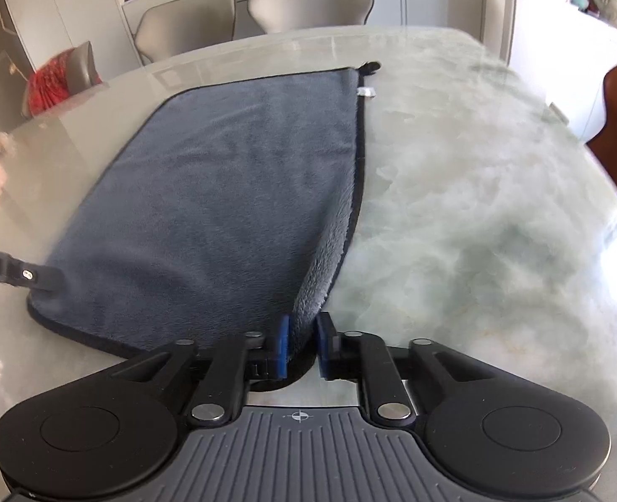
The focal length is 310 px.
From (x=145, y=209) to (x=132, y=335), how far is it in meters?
0.114

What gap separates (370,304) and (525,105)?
33.6cm

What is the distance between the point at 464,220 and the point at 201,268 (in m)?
0.182

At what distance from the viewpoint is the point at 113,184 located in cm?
27.5

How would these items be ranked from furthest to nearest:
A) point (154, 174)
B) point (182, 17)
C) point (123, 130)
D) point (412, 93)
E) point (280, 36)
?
point (182, 17), point (280, 36), point (123, 130), point (412, 93), point (154, 174)

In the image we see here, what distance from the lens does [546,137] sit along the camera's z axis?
0.250m

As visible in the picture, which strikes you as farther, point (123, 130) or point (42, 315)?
point (123, 130)

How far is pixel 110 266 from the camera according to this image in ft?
0.677

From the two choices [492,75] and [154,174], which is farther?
[492,75]

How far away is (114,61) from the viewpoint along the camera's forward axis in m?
1.154

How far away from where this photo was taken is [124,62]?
117.3 cm

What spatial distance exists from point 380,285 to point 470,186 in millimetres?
117

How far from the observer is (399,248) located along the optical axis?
0.196 metres

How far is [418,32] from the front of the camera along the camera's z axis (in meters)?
0.481

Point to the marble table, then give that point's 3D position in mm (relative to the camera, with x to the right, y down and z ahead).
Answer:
(468, 205), at (119, -33, 210)

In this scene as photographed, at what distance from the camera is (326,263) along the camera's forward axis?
0.601ft

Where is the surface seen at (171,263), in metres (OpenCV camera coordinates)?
(-0.094, 0.009, 0.200)

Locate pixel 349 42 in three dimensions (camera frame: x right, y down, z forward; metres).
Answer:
(0.074, -0.362, 0.456)

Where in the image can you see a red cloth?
[49, 83]
